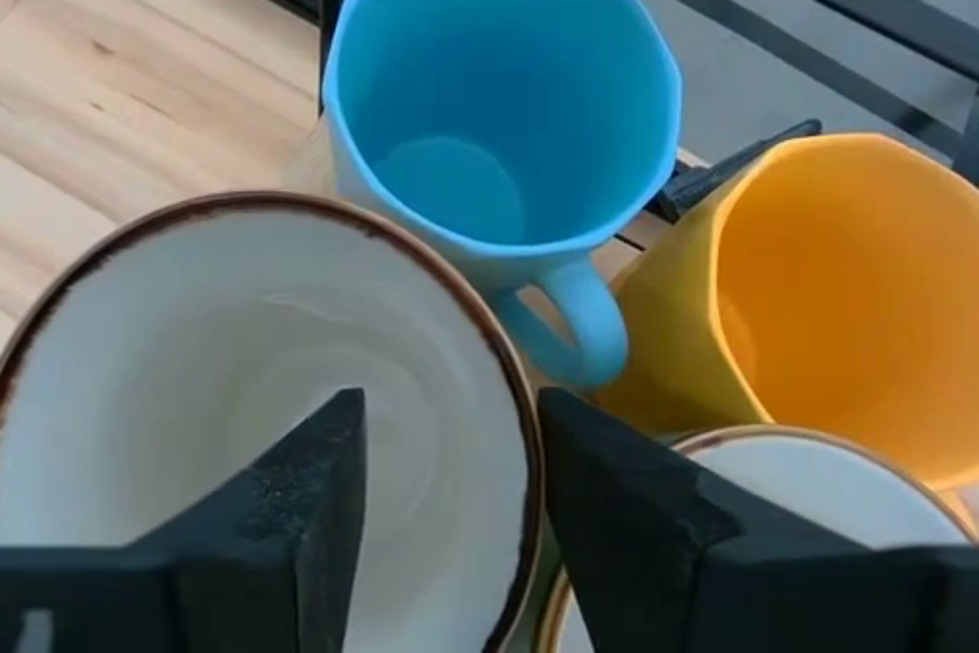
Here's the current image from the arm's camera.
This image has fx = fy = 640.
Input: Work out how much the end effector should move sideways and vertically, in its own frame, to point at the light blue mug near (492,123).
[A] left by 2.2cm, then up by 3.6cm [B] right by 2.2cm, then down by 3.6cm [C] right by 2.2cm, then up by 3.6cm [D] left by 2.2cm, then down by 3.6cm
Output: [C] right by 2.2cm, then up by 3.6cm
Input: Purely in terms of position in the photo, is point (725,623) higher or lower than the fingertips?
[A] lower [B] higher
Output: [A] lower
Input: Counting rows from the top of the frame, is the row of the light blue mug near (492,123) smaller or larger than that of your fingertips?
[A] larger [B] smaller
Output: [B] smaller
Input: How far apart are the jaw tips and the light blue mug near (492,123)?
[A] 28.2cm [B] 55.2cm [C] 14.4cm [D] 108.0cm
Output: [C] 14.4cm
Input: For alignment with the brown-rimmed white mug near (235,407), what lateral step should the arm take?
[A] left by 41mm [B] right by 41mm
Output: [A] left by 41mm
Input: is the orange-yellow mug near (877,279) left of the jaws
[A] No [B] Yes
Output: [A] No
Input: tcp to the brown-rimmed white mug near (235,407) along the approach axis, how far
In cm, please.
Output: 0.8cm
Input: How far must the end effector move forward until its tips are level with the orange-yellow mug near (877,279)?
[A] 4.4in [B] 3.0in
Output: [B] 3.0in
